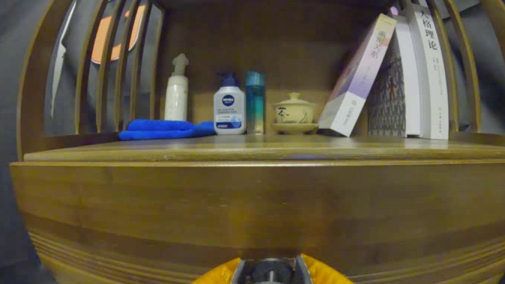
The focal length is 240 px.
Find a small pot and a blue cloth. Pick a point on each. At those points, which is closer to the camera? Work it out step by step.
Small pot: pixel (292, 109), depth ~ 39.4 cm
Blue cloth: pixel (138, 124), depth ~ 34.4 cm
Depths: 34.4 < 39.4
Answer: blue cloth
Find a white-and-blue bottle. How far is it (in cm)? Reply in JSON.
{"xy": [228, 96], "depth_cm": 42.5}
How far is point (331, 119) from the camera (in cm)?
32.7
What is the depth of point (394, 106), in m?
0.35
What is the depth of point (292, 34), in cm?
44.5
